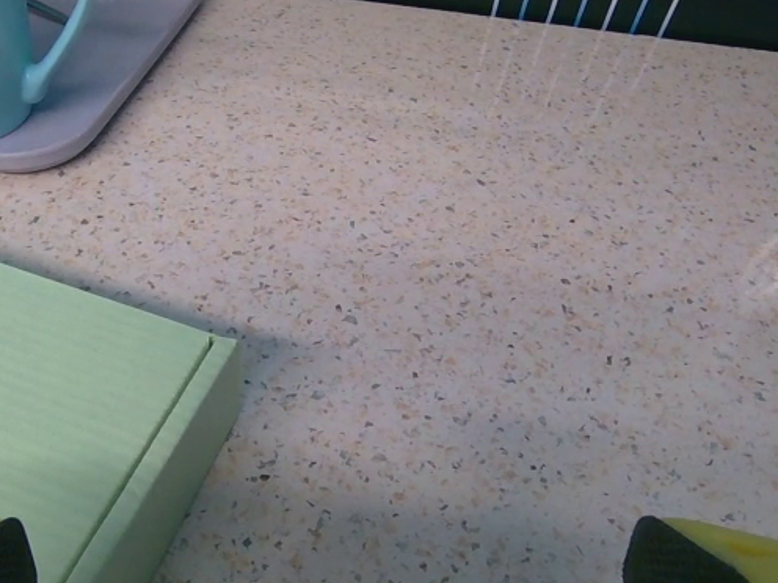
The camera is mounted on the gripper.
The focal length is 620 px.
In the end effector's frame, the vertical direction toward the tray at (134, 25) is up.
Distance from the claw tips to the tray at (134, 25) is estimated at 35.3 centimetres.
